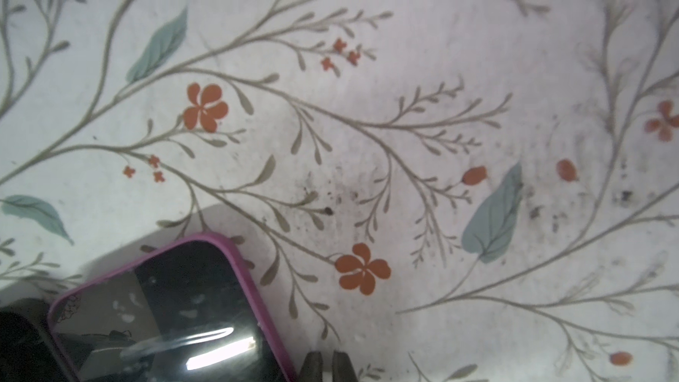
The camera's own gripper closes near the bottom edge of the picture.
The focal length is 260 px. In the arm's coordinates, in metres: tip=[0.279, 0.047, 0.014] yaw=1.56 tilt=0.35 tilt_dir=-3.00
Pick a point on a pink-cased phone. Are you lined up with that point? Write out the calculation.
Pink-cased phone: at (186, 347)
Spot straight below the gripper: (325, 358)
Error right in the image ≈ -0.049 m
Error up in the image ≈ 0.010 m
Image right, in the arm's axes = (cos(yaw), sin(yaw)) = (cos(1.56), sin(1.56)) = (0.011, 1.000)
Image up, in the arm's axes = (-sin(yaw), cos(yaw)) = (-1.000, 0.011)
Move = error right · image right + error up · image up = -0.049 · (0.011, 1.000) + 0.010 · (-1.000, 0.011) = (-0.011, -0.049) m
New position = tip + move = (0.279, 0.047) + (-0.011, -0.049) = (0.268, -0.002) m
Distance to move = √((-0.011)² + (-0.049)²) = 0.050 m
Lined up (within 0.02 m)? 0.050 ≥ 0.02, so no
